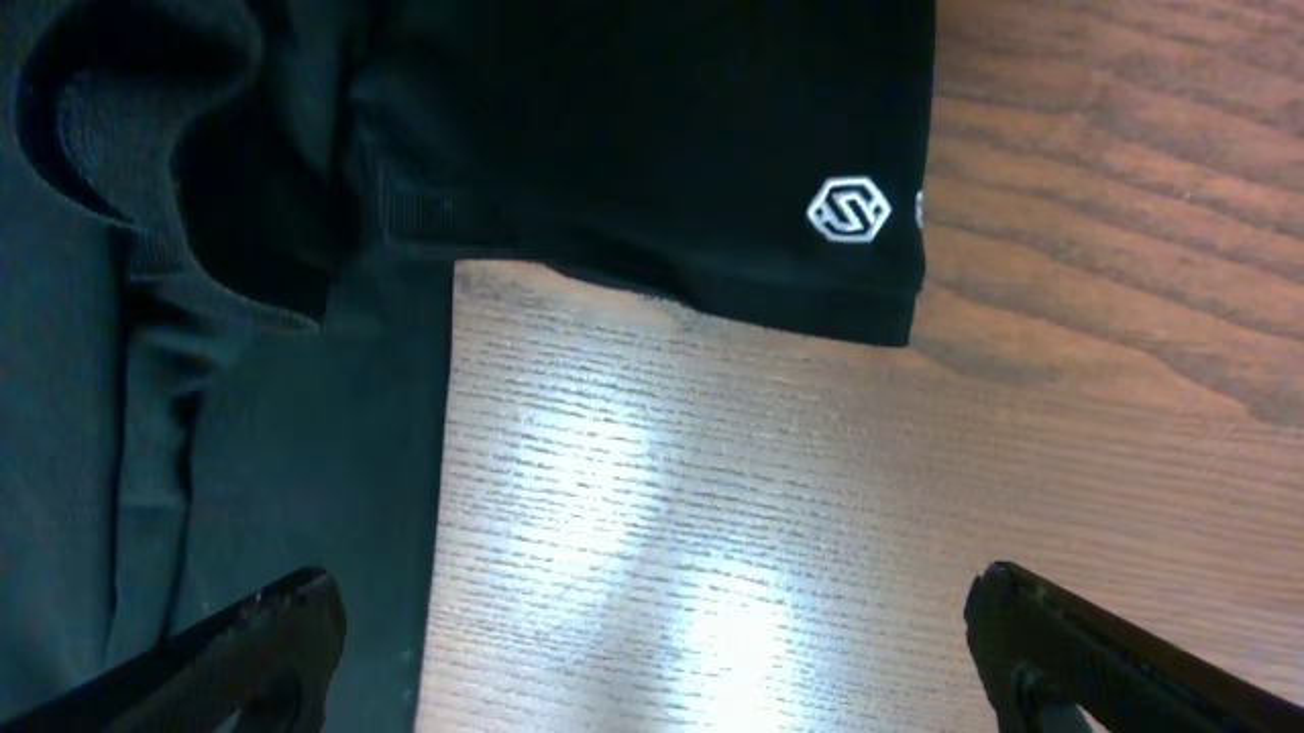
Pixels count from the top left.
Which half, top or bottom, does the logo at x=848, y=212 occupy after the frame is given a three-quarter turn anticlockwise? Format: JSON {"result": "bottom"}
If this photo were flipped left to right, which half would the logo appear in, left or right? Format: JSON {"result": "left"}
